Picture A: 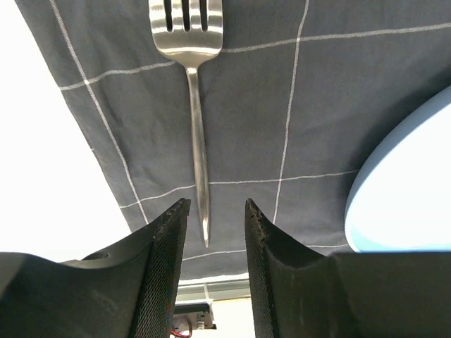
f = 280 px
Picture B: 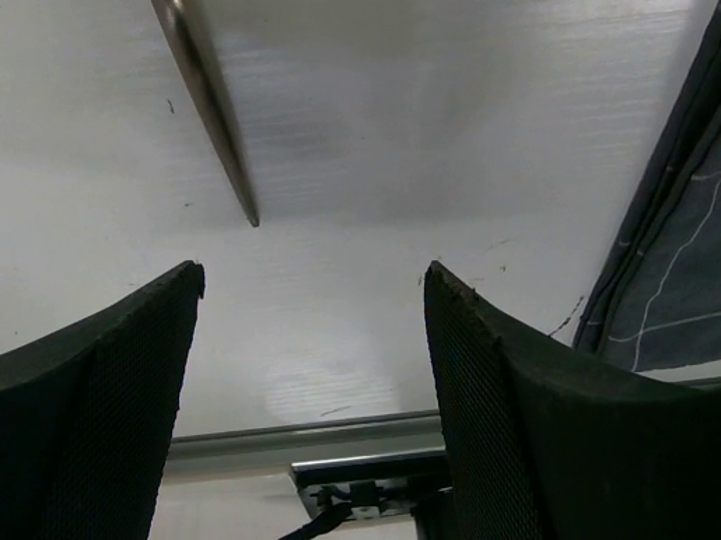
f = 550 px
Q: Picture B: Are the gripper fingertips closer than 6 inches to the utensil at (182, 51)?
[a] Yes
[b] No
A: a
